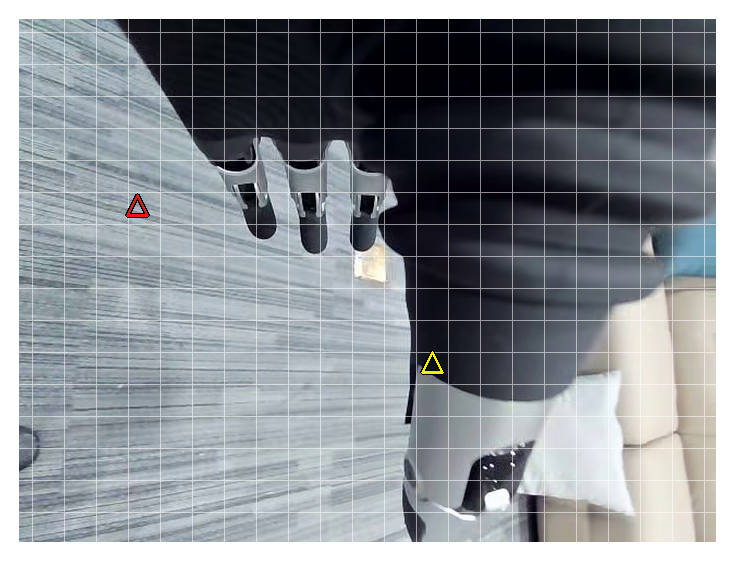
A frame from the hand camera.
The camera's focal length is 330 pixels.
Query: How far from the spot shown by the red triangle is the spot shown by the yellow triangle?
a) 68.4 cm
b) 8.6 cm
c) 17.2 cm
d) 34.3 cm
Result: a) 68.4 cm
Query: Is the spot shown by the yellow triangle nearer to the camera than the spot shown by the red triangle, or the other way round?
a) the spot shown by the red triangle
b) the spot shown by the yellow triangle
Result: b) the spot shown by the yellow triangle
